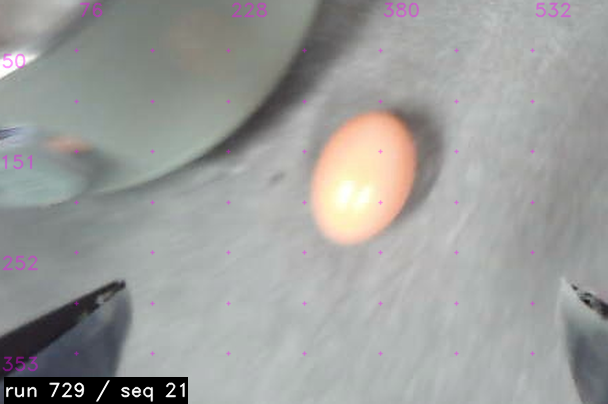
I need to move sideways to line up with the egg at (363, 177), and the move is 0.003 m to the right.
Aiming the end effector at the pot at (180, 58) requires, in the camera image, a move up.
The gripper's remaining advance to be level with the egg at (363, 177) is 0.130 m.
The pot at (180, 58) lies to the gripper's left.
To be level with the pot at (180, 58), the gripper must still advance 0.115 m.
